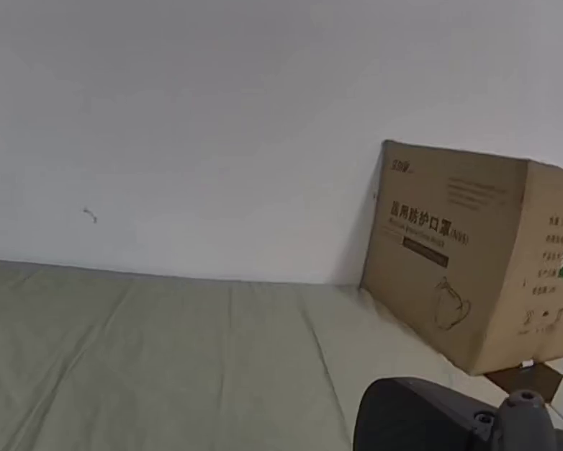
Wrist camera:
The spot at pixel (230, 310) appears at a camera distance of 105.3 cm.
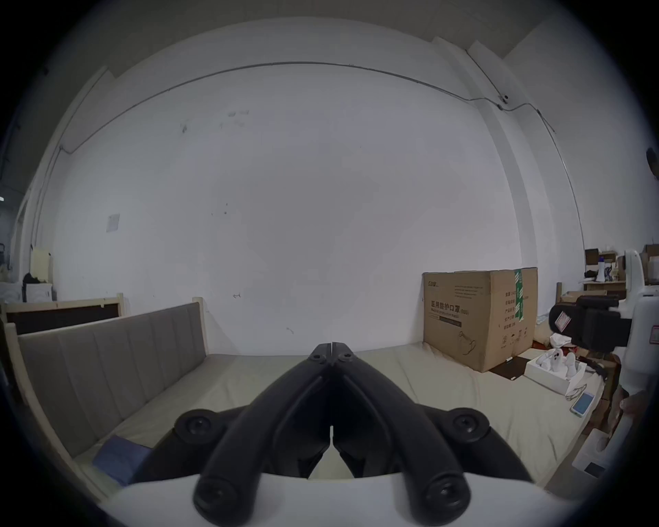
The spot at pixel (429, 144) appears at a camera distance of 136.4 cm.
